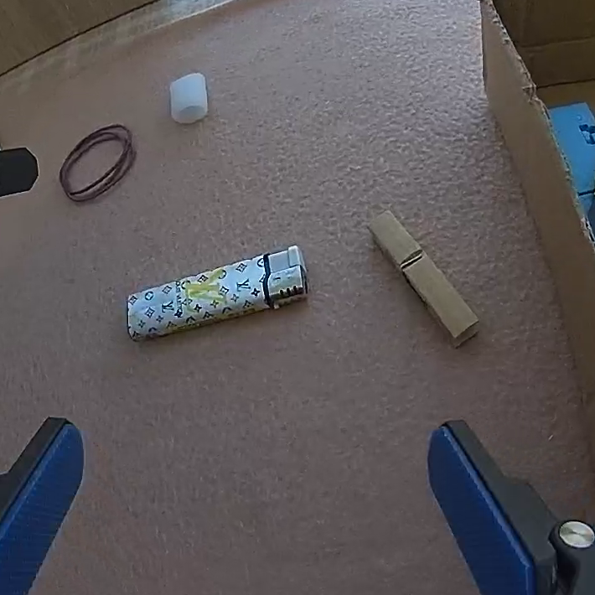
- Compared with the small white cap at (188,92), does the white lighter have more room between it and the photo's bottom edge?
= no
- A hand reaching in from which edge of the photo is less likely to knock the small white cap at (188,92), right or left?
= right
